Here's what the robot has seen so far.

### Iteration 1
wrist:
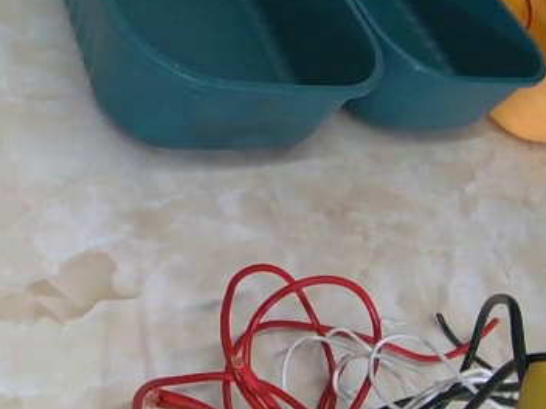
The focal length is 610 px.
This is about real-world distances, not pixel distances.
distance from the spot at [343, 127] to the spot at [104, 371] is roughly 232 mm
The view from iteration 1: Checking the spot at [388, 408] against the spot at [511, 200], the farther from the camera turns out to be the spot at [511, 200].
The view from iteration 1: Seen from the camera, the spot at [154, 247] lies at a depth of 280 mm.

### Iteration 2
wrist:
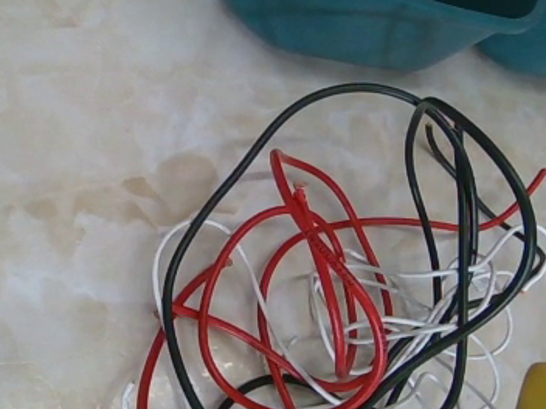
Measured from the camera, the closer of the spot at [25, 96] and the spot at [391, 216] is the spot at [25, 96].

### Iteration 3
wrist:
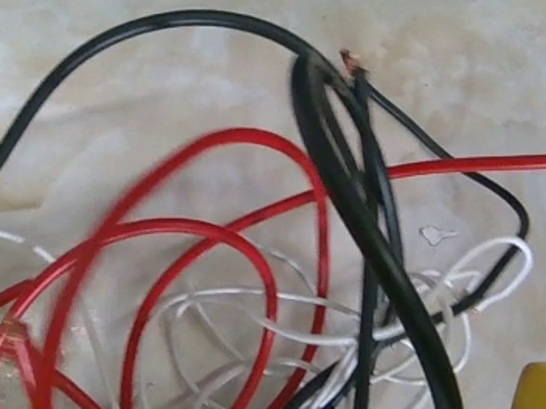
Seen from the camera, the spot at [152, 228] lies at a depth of 158 mm.
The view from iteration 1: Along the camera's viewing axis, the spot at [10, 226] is 249 mm out.

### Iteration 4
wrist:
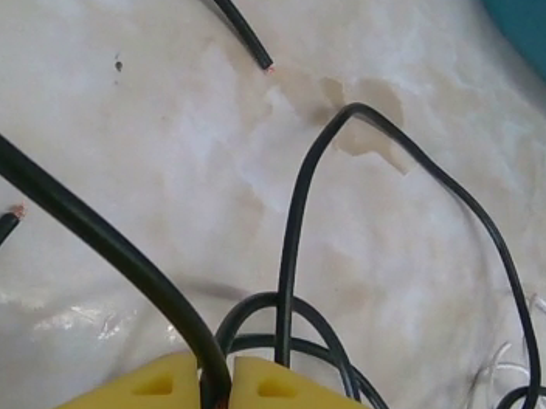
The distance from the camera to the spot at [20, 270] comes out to 112 mm.
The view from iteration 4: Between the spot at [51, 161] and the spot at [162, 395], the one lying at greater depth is the spot at [51, 161].
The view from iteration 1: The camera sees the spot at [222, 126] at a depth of 299 mm.
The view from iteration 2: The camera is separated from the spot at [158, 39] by 245 mm.
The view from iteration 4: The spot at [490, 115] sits 246 mm from the camera.
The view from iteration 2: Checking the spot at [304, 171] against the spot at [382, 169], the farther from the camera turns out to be the spot at [382, 169].
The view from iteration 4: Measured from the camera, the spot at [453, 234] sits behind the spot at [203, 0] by 75 mm.
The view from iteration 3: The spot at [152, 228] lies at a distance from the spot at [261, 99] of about 66 mm.
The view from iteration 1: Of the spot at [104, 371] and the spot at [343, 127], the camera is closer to the spot at [104, 371].
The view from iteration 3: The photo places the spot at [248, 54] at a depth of 203 mm.
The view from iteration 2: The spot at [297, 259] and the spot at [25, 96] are 121 mm apart.
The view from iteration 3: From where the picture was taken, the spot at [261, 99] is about 201 mm away.
